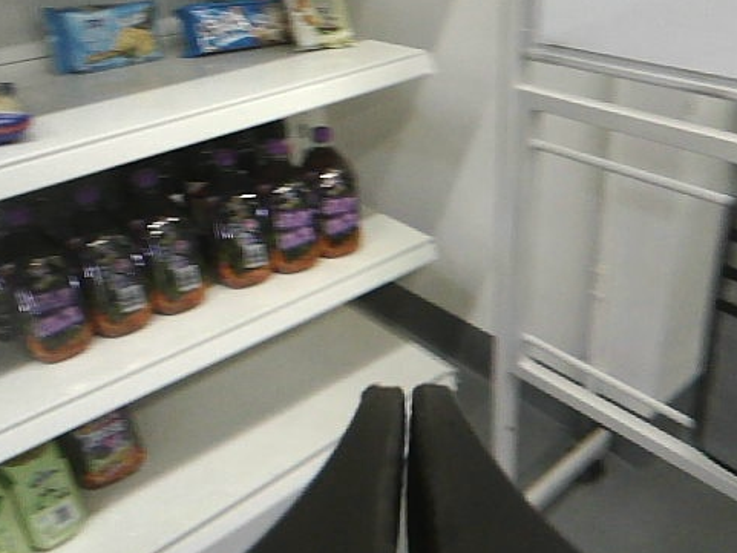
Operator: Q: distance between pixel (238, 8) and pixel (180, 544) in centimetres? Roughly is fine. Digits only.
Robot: 78
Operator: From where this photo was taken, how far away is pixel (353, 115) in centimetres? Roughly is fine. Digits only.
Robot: 158
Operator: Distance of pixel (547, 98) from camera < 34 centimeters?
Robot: no
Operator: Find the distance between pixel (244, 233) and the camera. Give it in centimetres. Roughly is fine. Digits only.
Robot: 108
